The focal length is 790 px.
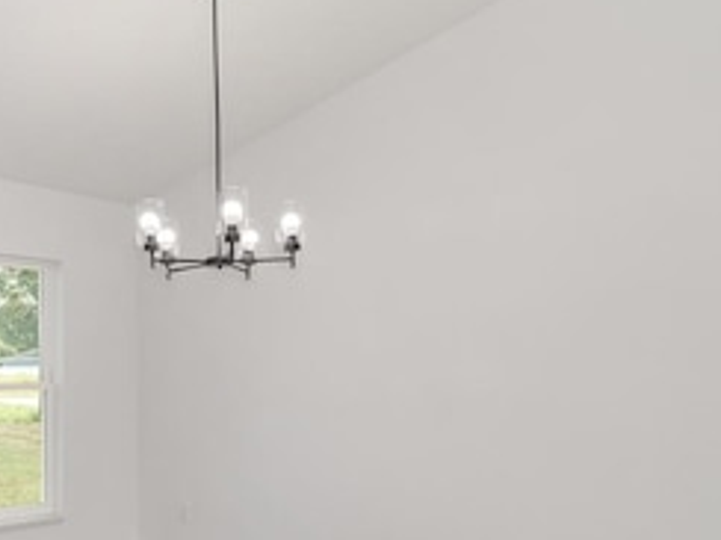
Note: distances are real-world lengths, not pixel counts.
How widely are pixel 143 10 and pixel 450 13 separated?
1.55 metres

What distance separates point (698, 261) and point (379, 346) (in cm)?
149

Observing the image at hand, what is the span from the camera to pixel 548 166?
13.4ft

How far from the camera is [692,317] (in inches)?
145

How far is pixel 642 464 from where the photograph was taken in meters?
3.69

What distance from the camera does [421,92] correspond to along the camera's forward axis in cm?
449

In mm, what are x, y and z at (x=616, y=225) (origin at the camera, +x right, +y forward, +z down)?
(1050, 3900, -154)

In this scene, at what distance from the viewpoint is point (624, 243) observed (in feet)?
12.7

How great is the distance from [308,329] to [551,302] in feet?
4.43

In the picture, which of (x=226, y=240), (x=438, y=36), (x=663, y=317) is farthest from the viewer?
(x=438, y=36)

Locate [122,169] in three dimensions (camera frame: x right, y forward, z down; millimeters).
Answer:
(-1524, 4955, -638)

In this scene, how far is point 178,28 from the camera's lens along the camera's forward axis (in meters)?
3.77

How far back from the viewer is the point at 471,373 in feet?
13.6

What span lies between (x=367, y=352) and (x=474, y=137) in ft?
3.94

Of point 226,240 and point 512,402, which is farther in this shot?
point 512,402

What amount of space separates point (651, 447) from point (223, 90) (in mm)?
2709

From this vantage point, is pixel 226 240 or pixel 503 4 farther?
pixel 503 4

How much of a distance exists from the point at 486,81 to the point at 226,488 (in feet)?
8.97

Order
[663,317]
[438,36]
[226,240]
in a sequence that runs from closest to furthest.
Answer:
[226,240]
[663,317]
[438,36]

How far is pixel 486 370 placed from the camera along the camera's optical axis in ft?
13.4

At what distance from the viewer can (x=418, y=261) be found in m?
4.37

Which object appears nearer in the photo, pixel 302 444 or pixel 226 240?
pixel 226 240

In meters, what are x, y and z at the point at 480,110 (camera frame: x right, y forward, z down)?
(0.52, 4.31, -0.75)
